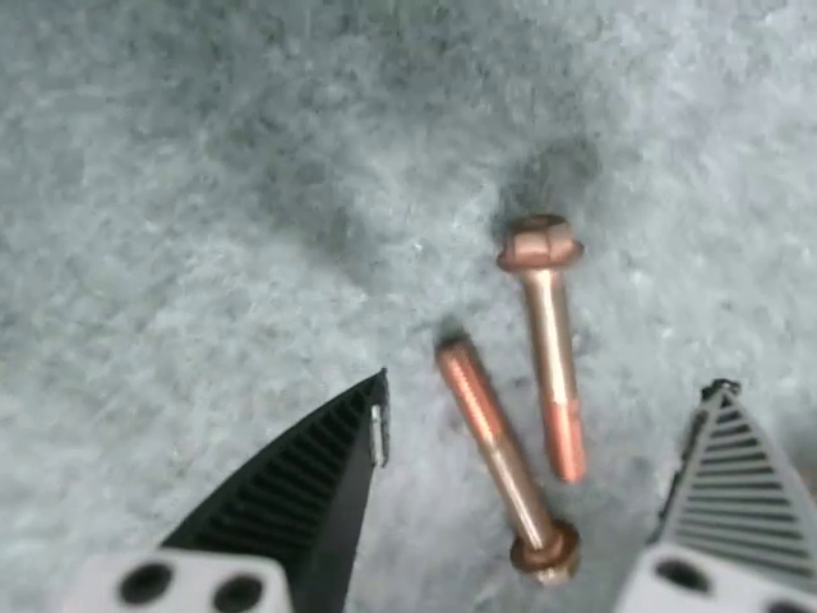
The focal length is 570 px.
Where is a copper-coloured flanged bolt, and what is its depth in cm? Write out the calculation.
Location: (545, 543)
Edges: (436, 353), (563, 581)
Apparent span = √((563 − 436)² + (581 − 353)²) = 261 px
Real span ≈ 7.3 cm
Depth = focal length × real span ÷ apparent span = 570 × 7.3 ÷ 261 = 15.9 cm
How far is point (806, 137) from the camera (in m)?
0.153
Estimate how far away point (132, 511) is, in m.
0.148
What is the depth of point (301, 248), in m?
0.138
